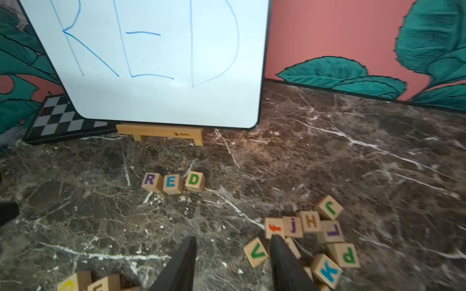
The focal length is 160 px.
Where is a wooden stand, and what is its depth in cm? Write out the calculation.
Location: (139, 130)
Edges: (117, 132), (202, 137)
Apparent size = √((202 - 117)² + (137 - 132)²) = 85 px
Physical size ≈ 19.1 cm
Depth = focal length × physical size / apparent size = 160 × 19.1 / 85 = 36.0 cm
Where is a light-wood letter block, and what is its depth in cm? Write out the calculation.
Location: (254, 250)
Edges: (247, 257), (264, 247)
Apparent size = √((264 - 247)² + (257 - 247)²) = 20 px
Physical size ≈ 3.0 cm
Depth = focal length × physical size / apparent size = 160 × 3.0 / 20 = 24.0 cm
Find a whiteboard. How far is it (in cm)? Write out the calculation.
Location: (151, 61)
Edges: (52, 64), (262, 64)
Apparent size = 262 - 52 = 210 px
Physical size ≈ 40.7 cm
Depth = focal length × physical size / apparent size = 160 × 40.7 / 210 = 31.0 cm
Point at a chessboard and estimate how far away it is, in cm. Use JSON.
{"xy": [59, 124], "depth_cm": 40.7}
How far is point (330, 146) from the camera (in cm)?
37.7
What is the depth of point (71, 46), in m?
0.299
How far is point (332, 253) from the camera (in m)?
0.264
